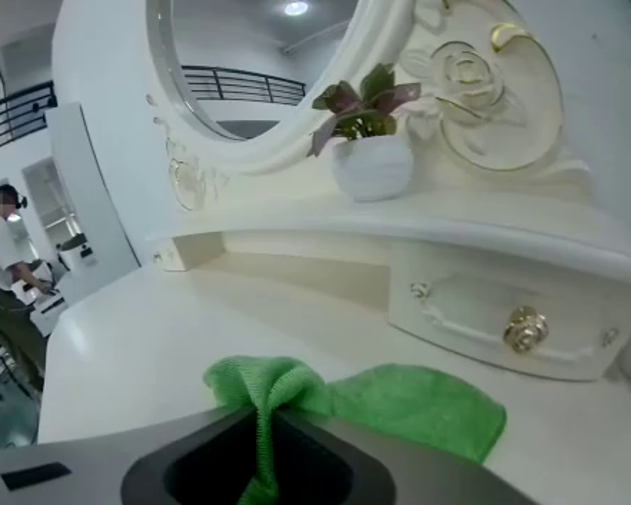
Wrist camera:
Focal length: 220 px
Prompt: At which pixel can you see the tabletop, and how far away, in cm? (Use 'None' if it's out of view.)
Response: x=168, y=326, 20.8 centimetres

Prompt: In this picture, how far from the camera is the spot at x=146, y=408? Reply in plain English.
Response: Its depth is about 10.4 centimetres.

